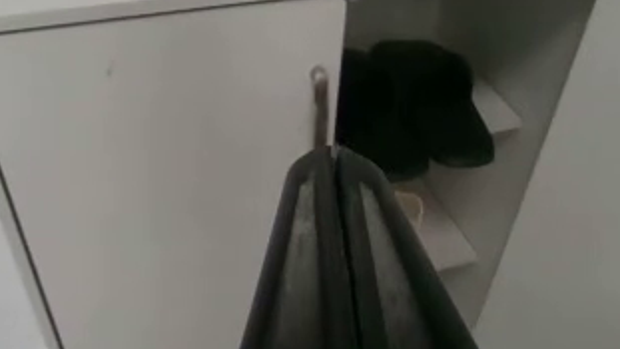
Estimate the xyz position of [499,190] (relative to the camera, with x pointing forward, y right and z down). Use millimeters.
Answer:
(667, 188, 17)

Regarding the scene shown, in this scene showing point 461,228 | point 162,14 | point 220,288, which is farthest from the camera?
point 461,228

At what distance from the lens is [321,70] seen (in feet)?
1.36

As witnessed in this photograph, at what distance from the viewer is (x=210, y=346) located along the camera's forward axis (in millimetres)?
564

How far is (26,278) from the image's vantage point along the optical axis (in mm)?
441

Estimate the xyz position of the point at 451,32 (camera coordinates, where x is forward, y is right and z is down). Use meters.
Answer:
(0.716, 0.150, -0.150)

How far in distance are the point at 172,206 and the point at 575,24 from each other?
0.33m

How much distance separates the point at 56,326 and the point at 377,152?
0.944 feet

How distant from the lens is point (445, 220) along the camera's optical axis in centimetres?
78.3

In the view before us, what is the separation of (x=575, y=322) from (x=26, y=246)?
512 millimetres

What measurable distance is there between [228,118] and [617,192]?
1.110ft

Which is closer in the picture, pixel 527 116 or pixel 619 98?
pixel 619 98

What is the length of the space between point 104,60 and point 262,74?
94mm

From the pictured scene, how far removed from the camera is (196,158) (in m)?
0.43

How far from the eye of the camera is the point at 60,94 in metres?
0.36

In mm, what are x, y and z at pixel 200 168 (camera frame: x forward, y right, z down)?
(433, -73, -4)

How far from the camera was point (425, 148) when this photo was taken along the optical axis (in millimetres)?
566

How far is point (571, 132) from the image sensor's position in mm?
547

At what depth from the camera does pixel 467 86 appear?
0.62 metres

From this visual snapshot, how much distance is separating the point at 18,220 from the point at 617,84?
437 mm

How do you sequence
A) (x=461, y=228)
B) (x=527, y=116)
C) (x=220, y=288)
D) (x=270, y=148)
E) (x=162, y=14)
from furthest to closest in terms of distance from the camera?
(x=461, y=228), (x=527, y=116), (x=220, y=288), (x=270, y=148), (x=162, y=14)

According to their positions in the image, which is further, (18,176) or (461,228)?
(461,228)

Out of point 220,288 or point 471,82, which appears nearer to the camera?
point 220,288
